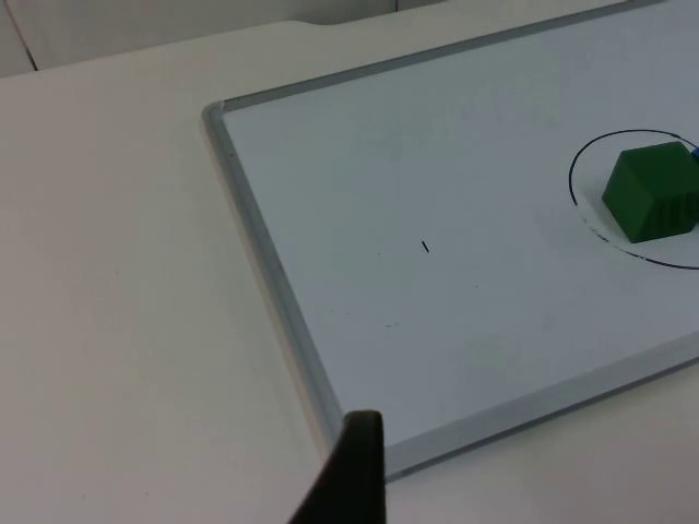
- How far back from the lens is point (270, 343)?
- around 46 cm
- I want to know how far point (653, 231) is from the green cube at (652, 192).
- around 4 cm
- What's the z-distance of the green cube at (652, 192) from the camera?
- around 48 cm
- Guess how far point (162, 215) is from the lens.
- around 55 cm
